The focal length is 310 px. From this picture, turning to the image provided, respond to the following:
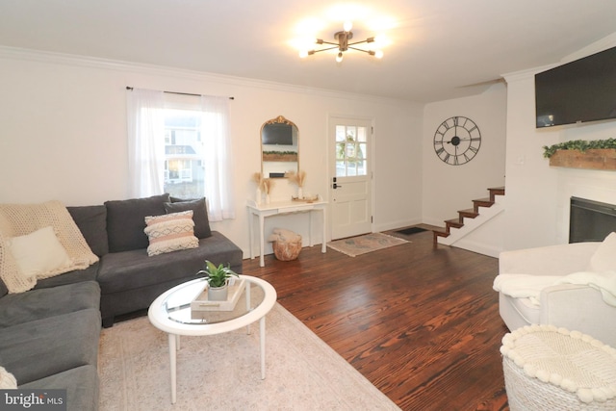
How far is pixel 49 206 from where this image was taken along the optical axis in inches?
108

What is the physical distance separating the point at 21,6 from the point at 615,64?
4318 millimetres

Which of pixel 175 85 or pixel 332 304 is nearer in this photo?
pixel 332 304

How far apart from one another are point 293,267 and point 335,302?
43.1 inches

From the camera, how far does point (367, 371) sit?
1.93 m

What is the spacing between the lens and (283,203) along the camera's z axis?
4.28 meters

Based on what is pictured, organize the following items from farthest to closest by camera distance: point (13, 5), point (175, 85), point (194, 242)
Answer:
point (175, 85) → point (194, 242) → point (13, 5)

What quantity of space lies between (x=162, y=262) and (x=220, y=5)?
206 cm

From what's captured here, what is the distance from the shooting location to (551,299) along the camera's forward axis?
1655 millimetres

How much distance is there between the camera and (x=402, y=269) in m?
3.74

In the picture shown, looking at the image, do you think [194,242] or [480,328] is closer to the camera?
[480,328]

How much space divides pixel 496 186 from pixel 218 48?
4583mm

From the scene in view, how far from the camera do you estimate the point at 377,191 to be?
5.51m

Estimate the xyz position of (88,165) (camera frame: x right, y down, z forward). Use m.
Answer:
(-2.30, -0.42, 3.24)

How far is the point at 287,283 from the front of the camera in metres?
3.35

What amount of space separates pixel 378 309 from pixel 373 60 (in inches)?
100

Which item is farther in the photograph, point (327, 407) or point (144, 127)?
point (144, 127)

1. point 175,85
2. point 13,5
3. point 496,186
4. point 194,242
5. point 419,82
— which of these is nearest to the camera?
point 13,5

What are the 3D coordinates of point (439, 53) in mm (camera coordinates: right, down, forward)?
(1317, -1524, 3102)

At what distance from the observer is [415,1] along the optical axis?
211 centimetres

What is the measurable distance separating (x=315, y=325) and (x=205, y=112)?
2760 millimetres

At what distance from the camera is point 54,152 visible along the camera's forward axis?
309cm

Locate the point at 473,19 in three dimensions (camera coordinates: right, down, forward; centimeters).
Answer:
(127, -143, 238)
